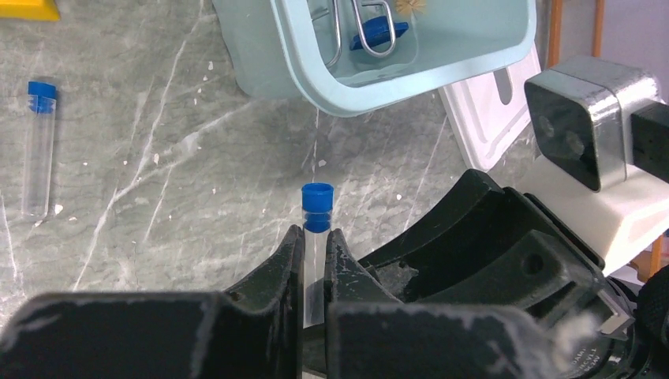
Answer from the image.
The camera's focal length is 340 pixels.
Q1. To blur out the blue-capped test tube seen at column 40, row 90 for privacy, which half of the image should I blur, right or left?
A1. left

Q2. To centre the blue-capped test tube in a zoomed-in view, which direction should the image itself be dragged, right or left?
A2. right

